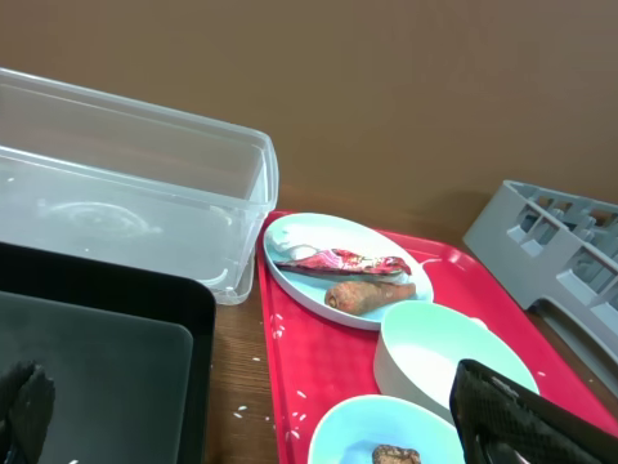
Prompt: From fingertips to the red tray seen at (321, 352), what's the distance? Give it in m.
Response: 0.267 metres

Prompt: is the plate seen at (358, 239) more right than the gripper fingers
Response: Yes

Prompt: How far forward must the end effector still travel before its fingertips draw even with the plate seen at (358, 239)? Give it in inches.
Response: 15.1 inches

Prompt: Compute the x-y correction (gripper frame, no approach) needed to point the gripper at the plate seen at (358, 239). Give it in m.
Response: 0.130 metres right; 0.158 metres down

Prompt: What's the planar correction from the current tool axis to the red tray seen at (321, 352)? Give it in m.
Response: 0.058 metres right; 0.169 metres down

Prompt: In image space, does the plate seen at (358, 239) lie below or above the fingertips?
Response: Above

